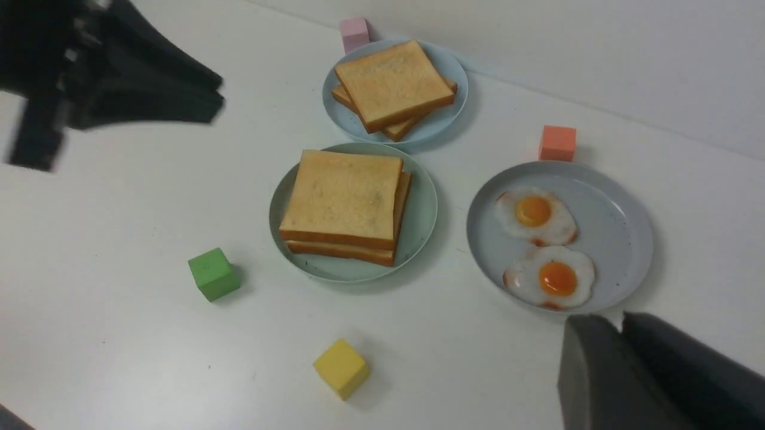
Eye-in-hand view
1. Tell me the distance between the camera and the toast @ (391, 81). In centimetres, please.
approx. 67.9 cm
2. Tell me the distance between the camera and the yellow block. In centimetres, please.
approx. 48.5 cm
3. Can I get the width of the toast @ (391, 81) in centimetres?
approx. 11.5 cm
4. What's the grasp width for the yellow block in centimetres?
approx. 4.5 cm
